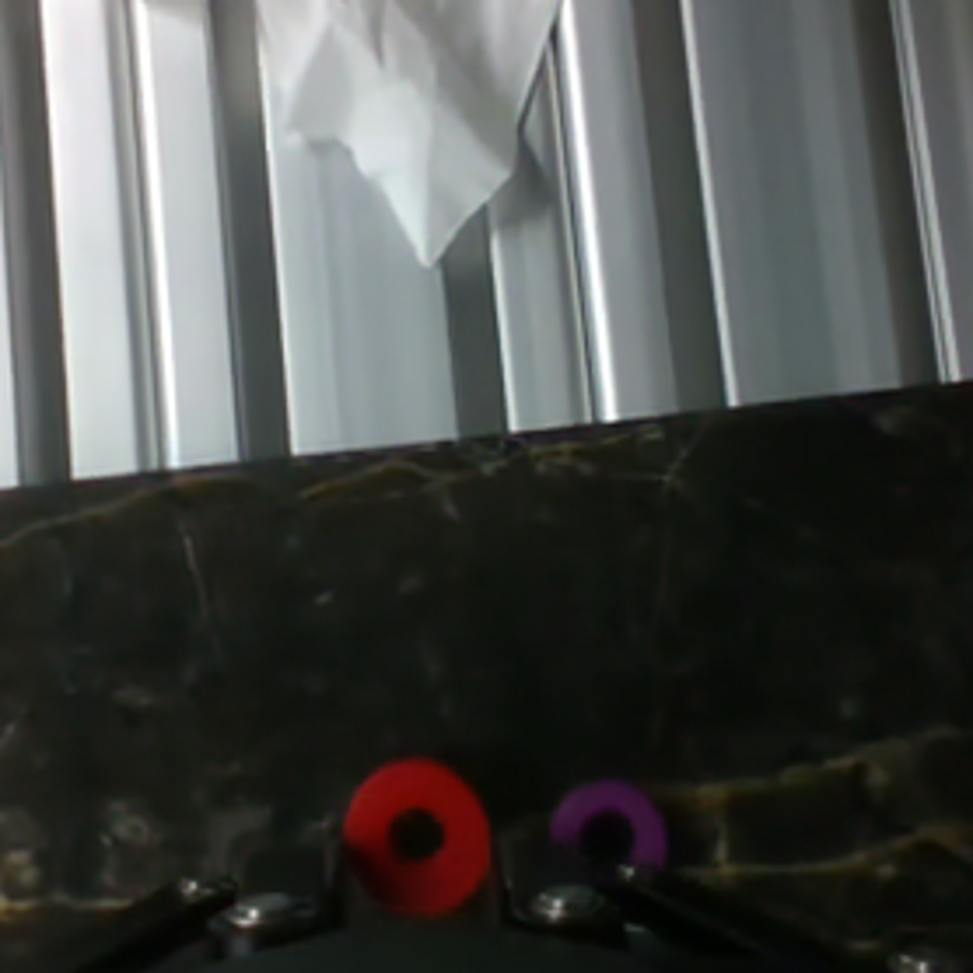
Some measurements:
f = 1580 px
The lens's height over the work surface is 28 centimeters.
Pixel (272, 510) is 0 centimeters above the work surface.
